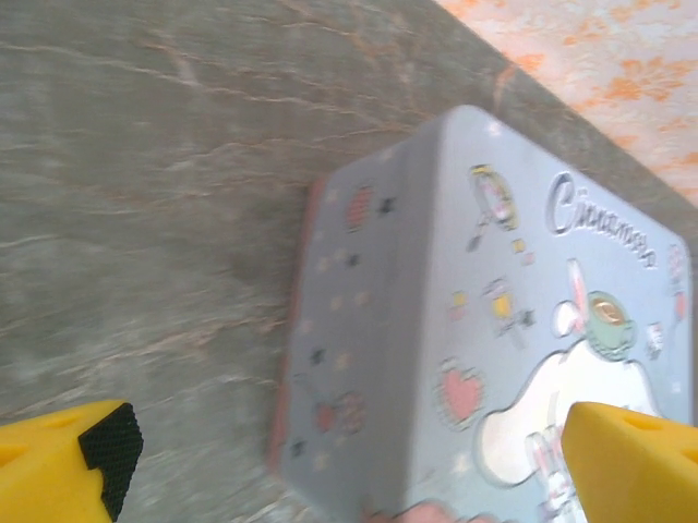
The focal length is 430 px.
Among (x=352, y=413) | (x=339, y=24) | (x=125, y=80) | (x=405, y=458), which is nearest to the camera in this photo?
(x=405, y=458)

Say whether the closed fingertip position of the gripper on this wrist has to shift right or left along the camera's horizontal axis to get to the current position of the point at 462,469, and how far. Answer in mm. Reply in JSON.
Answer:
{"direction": "right", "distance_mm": 29}

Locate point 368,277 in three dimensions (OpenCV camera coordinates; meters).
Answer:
(0.007, 0.004, 0.128)

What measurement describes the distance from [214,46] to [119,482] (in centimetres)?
14.4

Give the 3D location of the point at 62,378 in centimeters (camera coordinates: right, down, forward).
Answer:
(-8.2, 3.4, 12.3)

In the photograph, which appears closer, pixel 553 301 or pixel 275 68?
pixel 553 301

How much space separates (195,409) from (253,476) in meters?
0.034

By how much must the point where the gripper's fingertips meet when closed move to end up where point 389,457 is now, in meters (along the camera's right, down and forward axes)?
(0.010, 0.012, 0.009)

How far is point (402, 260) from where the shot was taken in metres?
0.116

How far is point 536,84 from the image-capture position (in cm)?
28.2

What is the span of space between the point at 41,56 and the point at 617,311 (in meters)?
0.211

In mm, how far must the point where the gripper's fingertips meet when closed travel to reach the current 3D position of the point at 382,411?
18

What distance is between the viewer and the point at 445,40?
0.765 feet

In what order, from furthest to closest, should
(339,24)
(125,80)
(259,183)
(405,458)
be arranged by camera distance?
1. (339,24)
2. (259,183)
3. (125,80)
4. (405,458)

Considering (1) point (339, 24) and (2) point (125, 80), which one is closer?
(2) point (125, 80)

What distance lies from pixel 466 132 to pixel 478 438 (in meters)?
0.082

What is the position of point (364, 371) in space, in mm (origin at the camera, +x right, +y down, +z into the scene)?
(6, 30, 119)

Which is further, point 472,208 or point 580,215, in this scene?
point 580,215

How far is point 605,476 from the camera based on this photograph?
80mm

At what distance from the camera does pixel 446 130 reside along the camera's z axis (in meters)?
0.114

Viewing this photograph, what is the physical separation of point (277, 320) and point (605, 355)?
12.0 centimetres

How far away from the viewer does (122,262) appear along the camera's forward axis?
0.442ft

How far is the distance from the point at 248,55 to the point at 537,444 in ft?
0.553

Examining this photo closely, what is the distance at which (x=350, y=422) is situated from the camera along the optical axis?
0.119 m

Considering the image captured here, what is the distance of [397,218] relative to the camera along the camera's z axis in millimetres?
122

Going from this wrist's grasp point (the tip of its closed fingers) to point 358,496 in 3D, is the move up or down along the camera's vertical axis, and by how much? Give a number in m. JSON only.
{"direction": "down", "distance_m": 0.025}

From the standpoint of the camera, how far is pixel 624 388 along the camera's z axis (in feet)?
0.521
